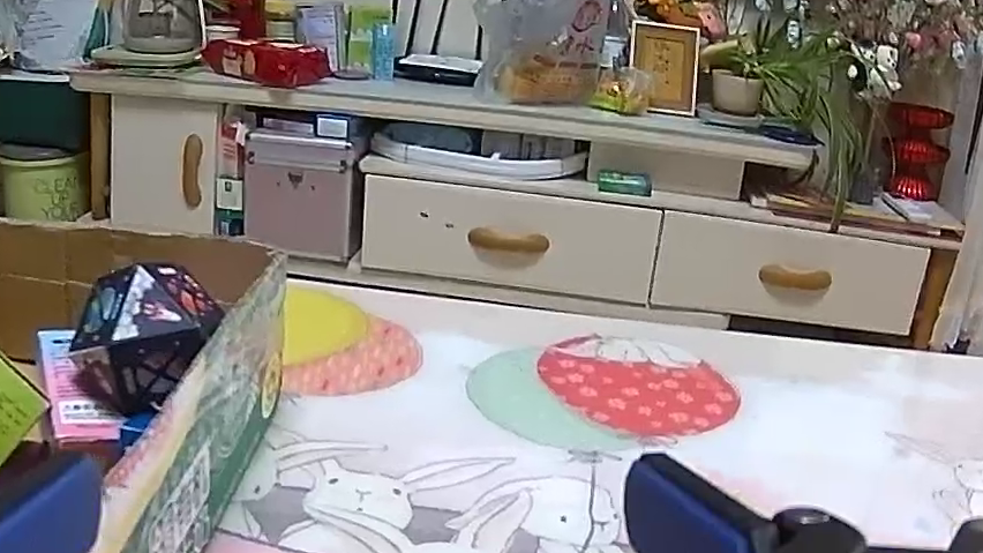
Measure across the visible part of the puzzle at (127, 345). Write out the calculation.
Real span ~ 6.9 cm
Edges: (92, 396), (182, 268)
Span in the image = sqrt((182 - 92)**2 + (396 - 268)**2) = 156 px
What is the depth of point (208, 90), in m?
1.502
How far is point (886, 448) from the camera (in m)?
0.464
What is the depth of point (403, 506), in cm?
41.8
